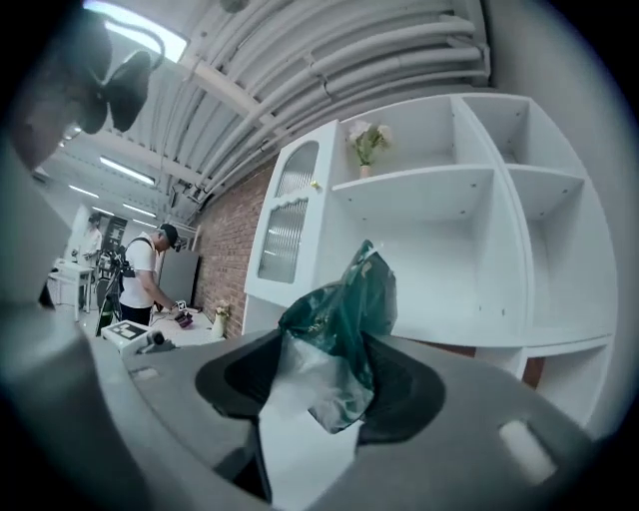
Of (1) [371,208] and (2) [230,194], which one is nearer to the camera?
(1) [371,208]

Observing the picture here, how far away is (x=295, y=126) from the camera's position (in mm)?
1096

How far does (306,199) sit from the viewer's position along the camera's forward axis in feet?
1.461

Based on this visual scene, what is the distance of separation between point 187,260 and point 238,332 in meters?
1.672

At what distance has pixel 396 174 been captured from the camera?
319 millimetres

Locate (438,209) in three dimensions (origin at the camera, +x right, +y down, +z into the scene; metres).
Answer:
(0.378, -0.144, 0.399)

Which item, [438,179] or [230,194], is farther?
[230,194]

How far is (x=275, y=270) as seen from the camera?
456 mm

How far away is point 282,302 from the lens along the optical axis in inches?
15.27

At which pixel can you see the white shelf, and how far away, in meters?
(439, 180), 0.289 meters

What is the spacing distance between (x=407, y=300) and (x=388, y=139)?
570 millimetres

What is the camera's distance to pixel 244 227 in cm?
141.6

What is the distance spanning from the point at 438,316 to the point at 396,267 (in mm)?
212

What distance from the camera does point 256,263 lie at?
506 mm

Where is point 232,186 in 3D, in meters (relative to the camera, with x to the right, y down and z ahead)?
(-1.398, -1.081, 2.082)

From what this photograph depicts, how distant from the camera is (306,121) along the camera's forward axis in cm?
103.9

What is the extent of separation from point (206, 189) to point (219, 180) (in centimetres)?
49.3

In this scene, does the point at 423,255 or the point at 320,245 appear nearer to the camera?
the point at 320,245
